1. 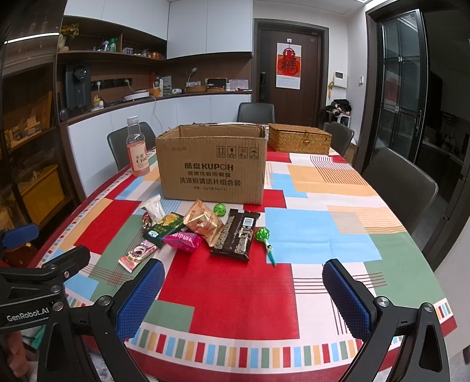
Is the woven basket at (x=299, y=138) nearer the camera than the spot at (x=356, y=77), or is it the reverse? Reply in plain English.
The woven basket at (x=299, y=138) is in front.
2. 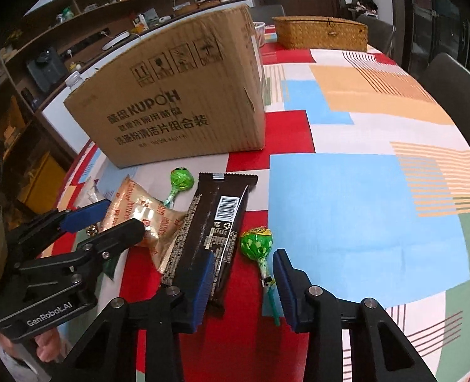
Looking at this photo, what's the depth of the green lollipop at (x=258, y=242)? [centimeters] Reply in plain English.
That's 13.0 cm.
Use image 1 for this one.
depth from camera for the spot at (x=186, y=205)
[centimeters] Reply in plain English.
Maybe 42.6 cm.
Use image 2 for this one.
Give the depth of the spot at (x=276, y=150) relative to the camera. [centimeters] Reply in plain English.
Roughly 20.4 cm.
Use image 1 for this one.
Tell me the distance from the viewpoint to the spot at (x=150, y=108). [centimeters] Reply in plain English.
I'd say 156.4 cm.
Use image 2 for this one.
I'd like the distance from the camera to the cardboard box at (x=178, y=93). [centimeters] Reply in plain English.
The cardboard box at (x=178, y=93) sits about 15.1 cm away.
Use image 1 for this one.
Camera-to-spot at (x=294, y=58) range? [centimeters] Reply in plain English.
It's roughly 206.8 cm from the lens.
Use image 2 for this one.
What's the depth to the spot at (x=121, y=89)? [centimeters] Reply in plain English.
About 14.5 cm from the camera.
